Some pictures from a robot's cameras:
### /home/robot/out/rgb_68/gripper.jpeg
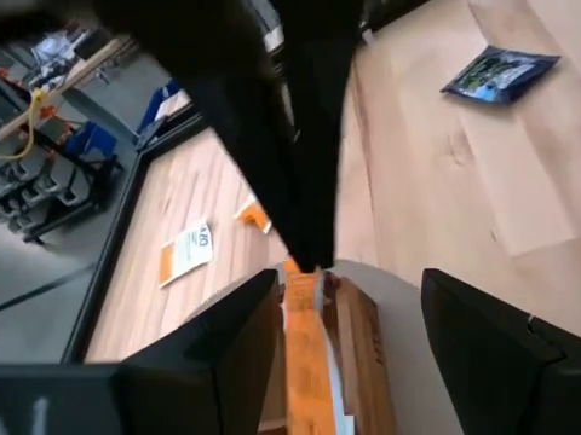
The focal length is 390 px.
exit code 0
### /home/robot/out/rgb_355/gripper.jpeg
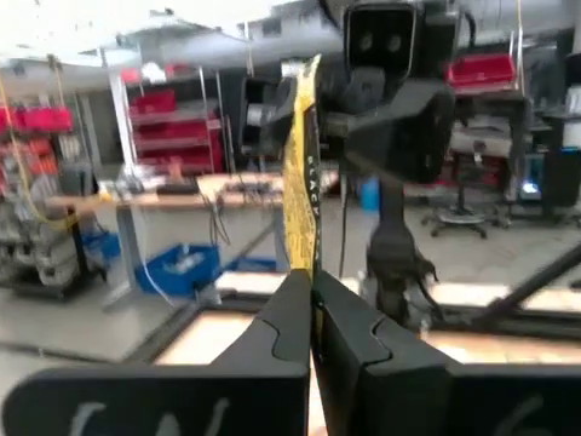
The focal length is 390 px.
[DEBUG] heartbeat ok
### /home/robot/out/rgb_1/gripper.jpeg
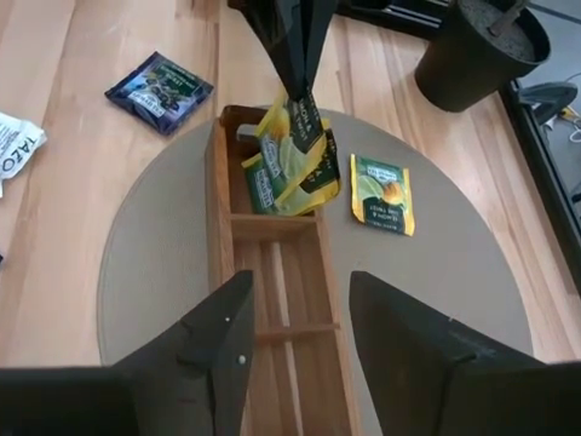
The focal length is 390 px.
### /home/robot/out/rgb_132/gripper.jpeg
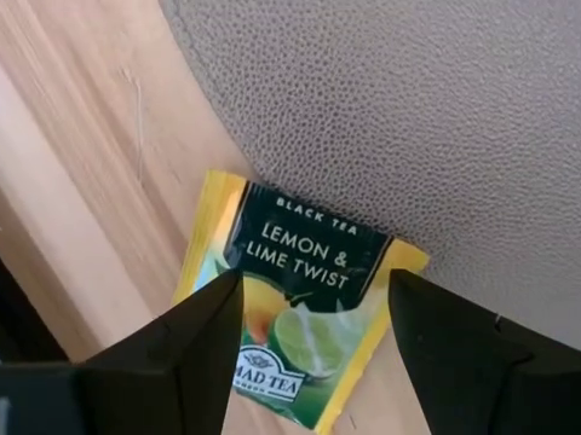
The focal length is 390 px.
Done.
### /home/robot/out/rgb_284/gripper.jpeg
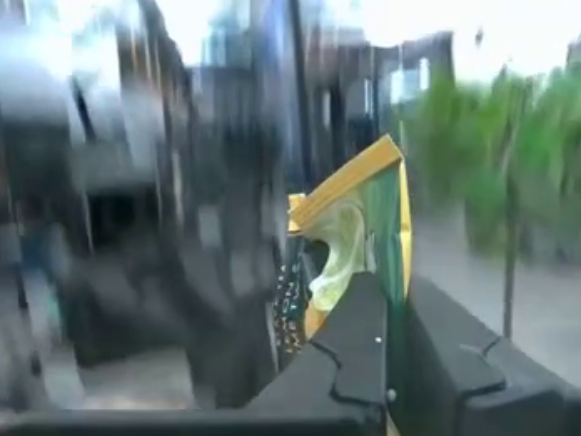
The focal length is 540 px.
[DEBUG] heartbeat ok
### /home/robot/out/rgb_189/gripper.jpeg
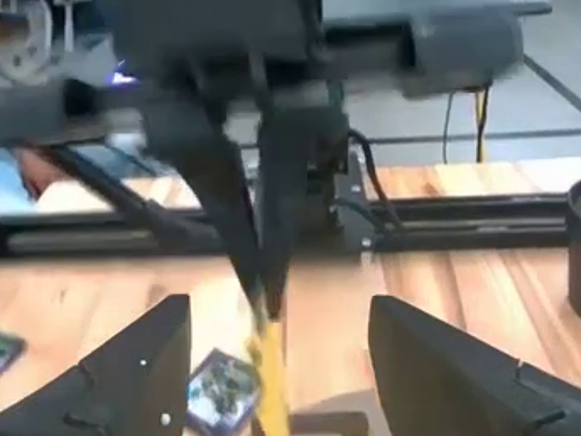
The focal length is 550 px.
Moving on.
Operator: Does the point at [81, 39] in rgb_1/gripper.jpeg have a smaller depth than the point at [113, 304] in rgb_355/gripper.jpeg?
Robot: Yes.
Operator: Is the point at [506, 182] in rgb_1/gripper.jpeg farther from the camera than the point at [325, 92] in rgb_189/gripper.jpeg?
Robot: Yes.
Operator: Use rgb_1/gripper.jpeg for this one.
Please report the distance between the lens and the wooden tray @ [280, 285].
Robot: 0.302 m.
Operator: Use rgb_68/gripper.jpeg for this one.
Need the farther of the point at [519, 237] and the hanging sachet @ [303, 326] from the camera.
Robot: The point at [519, 237].
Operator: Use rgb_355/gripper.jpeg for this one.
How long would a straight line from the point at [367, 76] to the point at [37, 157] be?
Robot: 2.921 m.
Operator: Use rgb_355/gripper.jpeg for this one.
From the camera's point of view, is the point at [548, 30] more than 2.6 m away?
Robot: Yes.
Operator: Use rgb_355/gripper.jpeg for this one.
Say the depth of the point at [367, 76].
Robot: 0.263 m.
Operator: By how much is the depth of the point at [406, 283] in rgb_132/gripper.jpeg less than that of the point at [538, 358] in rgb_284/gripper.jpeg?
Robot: 2.782 m.
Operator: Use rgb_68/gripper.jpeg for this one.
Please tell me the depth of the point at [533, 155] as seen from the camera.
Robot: 0.277 m.
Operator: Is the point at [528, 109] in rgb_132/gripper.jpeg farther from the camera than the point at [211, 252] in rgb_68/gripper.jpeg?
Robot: No.
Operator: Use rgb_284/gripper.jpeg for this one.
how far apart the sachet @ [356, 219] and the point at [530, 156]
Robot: 0.364 m.
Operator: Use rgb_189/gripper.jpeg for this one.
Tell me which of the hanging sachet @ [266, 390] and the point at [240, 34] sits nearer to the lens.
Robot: The point at [240, 34].
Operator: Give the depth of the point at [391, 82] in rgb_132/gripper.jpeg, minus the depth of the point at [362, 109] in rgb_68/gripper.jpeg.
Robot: -0.328 m.
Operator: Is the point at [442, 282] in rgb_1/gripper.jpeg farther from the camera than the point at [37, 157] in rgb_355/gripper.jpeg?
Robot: No.
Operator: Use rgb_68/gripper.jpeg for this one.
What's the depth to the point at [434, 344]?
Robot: 0.093 m.
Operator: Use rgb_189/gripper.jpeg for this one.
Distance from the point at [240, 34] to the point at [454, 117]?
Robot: 2.968 m.
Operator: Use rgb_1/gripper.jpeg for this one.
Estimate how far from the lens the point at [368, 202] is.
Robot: 0.372 m.
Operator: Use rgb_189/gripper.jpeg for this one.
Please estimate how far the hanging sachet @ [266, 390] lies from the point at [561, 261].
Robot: 0.460 m.
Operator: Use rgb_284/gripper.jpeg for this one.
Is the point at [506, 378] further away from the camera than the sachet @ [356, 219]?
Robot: No.
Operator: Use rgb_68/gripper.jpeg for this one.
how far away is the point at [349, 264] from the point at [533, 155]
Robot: 0.162 m.
